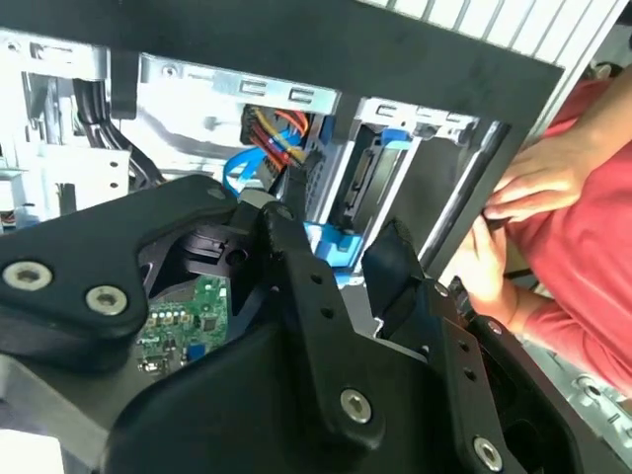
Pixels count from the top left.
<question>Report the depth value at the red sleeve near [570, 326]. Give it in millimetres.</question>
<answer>approx. 711 mm</answer>
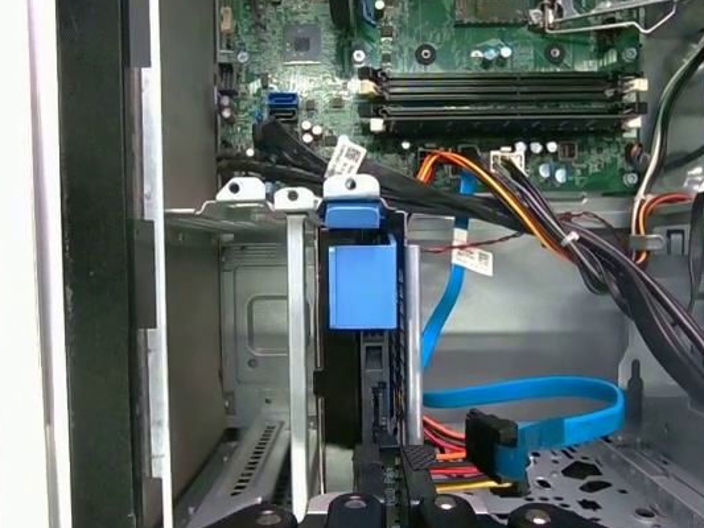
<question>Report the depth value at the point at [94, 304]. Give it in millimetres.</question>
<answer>approx. 148 mm</answer>
